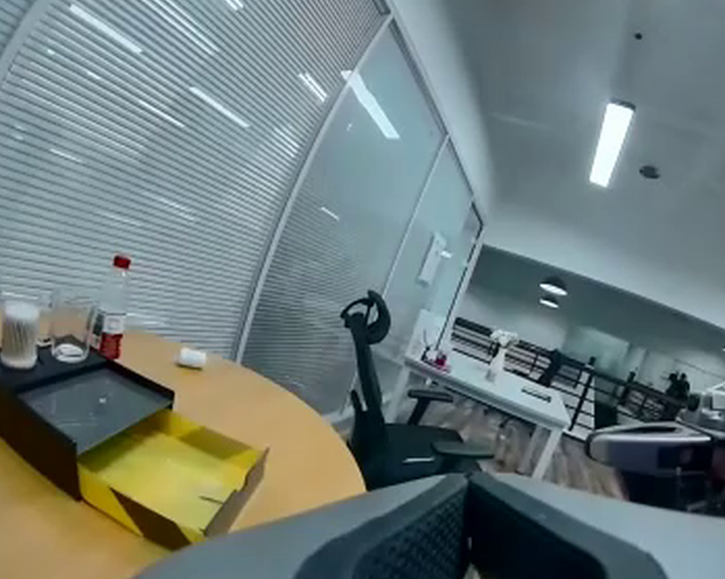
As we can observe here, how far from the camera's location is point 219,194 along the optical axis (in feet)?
3.782

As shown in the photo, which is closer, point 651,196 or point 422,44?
point 422,44

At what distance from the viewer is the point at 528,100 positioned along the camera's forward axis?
96.20 inches

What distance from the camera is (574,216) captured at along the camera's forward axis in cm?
333.7

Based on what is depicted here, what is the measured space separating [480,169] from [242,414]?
330.6cm

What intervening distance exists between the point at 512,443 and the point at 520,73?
137.96 inches

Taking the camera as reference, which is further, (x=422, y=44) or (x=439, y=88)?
(x=439, y=88)

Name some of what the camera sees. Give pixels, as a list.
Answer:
- box (71,407)

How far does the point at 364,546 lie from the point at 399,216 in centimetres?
224.4

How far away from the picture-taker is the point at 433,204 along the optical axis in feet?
8.387

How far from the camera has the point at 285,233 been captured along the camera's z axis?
147.5 centimetres

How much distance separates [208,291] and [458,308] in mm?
3372

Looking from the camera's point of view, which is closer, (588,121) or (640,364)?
(588,121)

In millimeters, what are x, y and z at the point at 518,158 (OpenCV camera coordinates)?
(1778, -1630, 3304)

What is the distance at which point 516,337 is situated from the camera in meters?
1.984

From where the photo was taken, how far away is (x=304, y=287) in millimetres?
1683

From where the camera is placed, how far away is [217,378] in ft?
2.504

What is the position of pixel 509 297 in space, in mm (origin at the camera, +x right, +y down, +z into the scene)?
(2138, 106, 4229)
